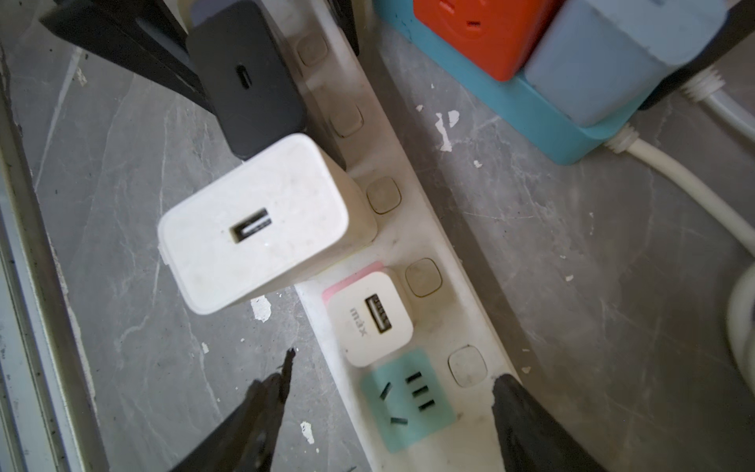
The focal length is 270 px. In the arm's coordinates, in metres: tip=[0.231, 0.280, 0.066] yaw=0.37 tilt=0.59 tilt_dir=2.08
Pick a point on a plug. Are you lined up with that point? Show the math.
Plug: pixel (368, 308)
Spot straight below the gripper: (390, 363)
Error right in the image ≈ -0.006 m
Error up in the image ≈ 0.027 m
Image right, in the arm's axes = (cos(yaw), sin(yaw)) = (cos(0.37), sin(0.37)) = (0.932, 0.362)
Image up, in the arm's axes = (-sin(yaw), cos(yaw)) = (-0.362, 0.932)
Move = error right × image right + error up × image up = -0.006 × (0.932, 0.362) + 0.027 × (-0.362, 0.932) = (-0.015, 0.023) m
Target = tip + move = (0.231, 0.280) + (-0.015, 0.023) = (0.216, 0.303) m
Length of the move = √((-0.015)² + 0.023²) = 0.027 m
Lined up (within 0.02 m)? 0.027 ≥ 0.02, so no
